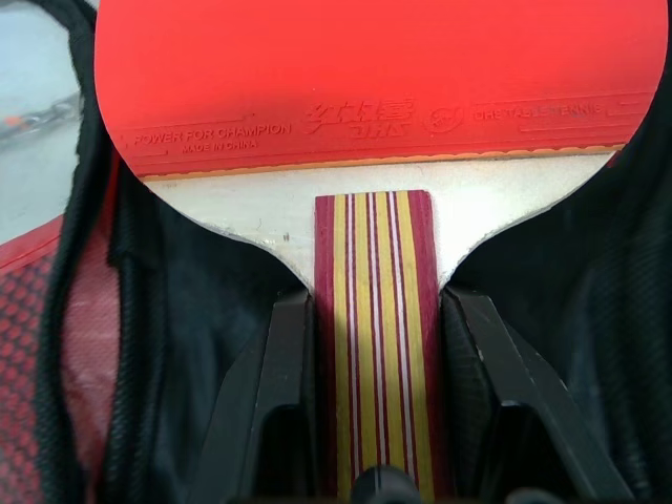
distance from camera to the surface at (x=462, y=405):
6.8 centimetres.
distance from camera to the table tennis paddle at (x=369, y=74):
9.3 centimetres.
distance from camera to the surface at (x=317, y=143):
9.9 centimetres.
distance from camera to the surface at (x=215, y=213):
10.1 centimetres.
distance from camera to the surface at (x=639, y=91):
9.1 centimetres.
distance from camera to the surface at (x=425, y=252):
8.6 centimetres.
